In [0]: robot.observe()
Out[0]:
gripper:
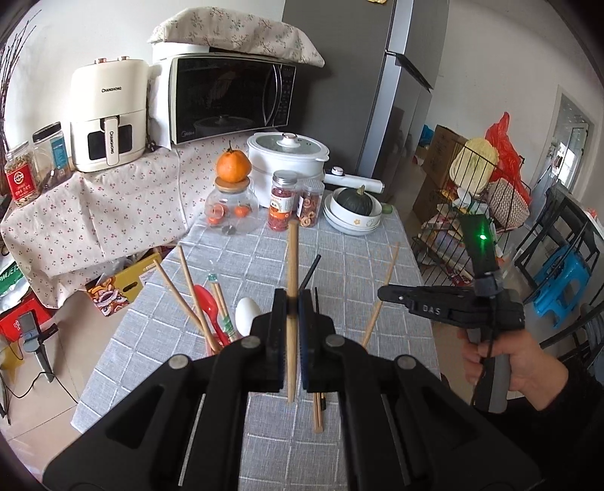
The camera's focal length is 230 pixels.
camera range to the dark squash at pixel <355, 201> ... 58.4 centimetres
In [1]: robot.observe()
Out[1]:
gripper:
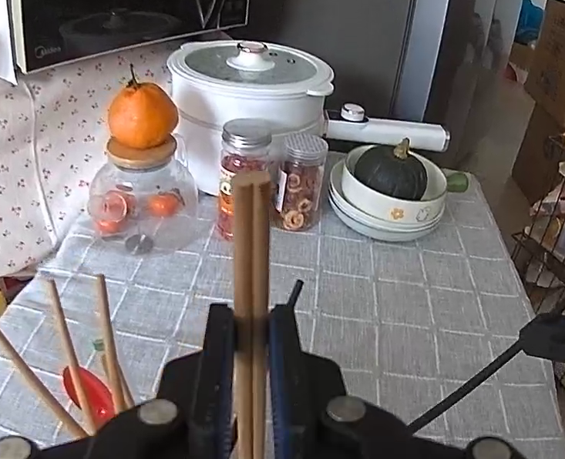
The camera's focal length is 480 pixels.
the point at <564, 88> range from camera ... 103.2 centimetres
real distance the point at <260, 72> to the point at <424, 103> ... 40.0 centimetres
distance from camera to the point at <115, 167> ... 52.0 centimetres
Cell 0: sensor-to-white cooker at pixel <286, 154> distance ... 54.6 centimetres
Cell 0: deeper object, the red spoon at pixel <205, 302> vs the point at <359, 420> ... the red spoon at pixel <205, 302>
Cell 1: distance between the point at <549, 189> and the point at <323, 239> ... 92.7 centimetres
